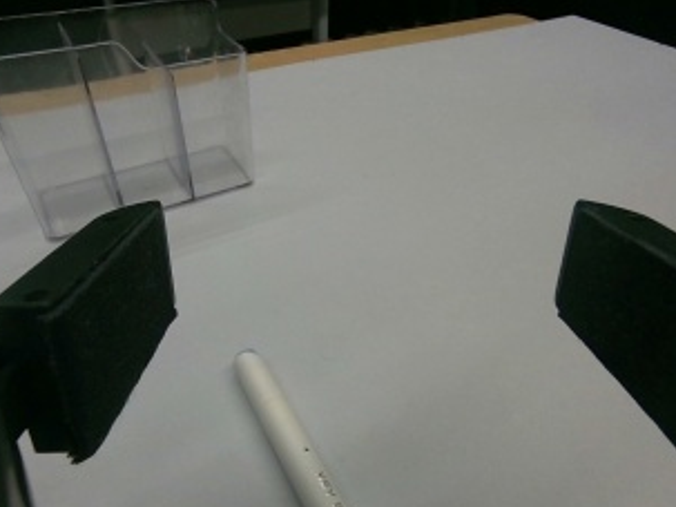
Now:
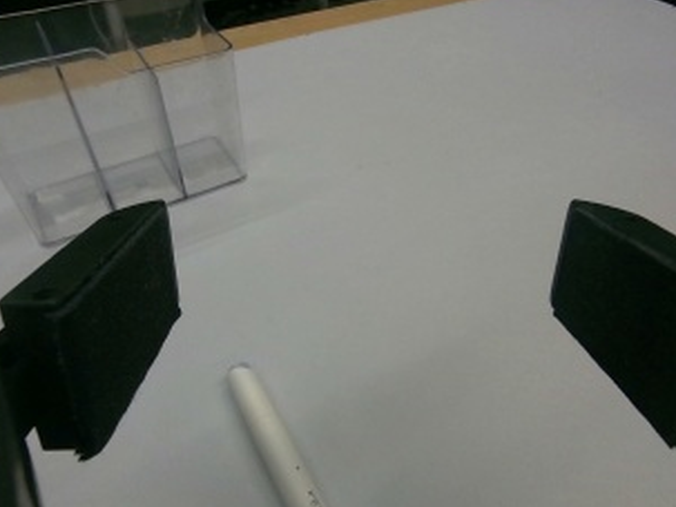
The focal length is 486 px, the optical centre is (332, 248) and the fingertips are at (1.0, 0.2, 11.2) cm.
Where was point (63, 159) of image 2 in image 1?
[77, 158]
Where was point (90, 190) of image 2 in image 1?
[101, 190]
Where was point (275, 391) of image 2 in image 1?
[282, 378]
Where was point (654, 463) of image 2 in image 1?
[663, 465]
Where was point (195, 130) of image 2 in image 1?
[204, 140]
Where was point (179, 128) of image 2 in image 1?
[191, 133]
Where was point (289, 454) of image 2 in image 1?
[297, 437]
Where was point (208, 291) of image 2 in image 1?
[214, 285]
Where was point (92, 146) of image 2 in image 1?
[106, 147]
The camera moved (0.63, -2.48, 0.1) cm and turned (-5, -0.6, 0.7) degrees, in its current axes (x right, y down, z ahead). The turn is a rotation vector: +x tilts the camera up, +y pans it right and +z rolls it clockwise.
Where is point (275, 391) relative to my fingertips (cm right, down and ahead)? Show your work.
Same point in image 1: (282, 378)
Lens distortion: small
Without the rotation = (282, 378) rotated by (5, 0.6, -0.7) degrees = (289, 334)
Parallax in y = 334 − 391 = -57 px
Pixels from centre = 334 − 248 = 86 px
Depth = (focal length × move down − pixels from centre × move ahead) ÷ parallax = (486 × (-2.48) − 86 × 0.1) ÷ (-57) = (-1205.28 − 8.6) ÷ (-57) = -1213.88 ÷ (-57) = 21.3 cm
Right of the camera = (x − centre x) × depth ÷ focal length = (275 − 332) × 21.3 ÷ 486 = -2.5 cm
Down from the camera = (y − centre y) × depth ÷ focal length = (391 − 248) × 21.3 ÷ 486 = 6.3 cm
From the fingertips = (right, down, depth) − fingertips = (-2.5, 6.3, 21.3) − (1.0, 0.2, 11.2) = (-3.5, 6.1, 10.1) cm
Between the fingers? no
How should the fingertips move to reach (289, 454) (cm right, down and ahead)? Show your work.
Same point in image 1: (297, 437)
Lens distortion: small
Without the rotation = (297, 437) rotated by (5, 0.6, -0.7) degrees = (305, 390)
Parallax in y = 390 − 454 = -64 px
Pixels from centre = 390 − 248 = 142 px
Depth = (focal length × move down − pixels from centre × move ahead) ÷ parallax = (486 × (-2.48) − 142 × 0.1) ÷ (-64) = (-1205.28 − 14.2) ÷ (-64) = -1219.48 ÷ (-64) = 19.1 cm
Right of the camera = (x − centre x) × depth ÷ focal length = (289 − 332) × 19.1 ÷ 486 = -1.7 cm
Down from the camera = (y − centre y) × depth ÷ focal length = (454 − 248) × 19.1 ÷ 486 = 8.1 cm
From the fingertips = (right, down, depth) − fingertips = (-1.7, 8.1, 19.1) − (1.0, 0.2, 11.2) = (-2.7, 7.9, 7.9) cm
Between the fingers? no
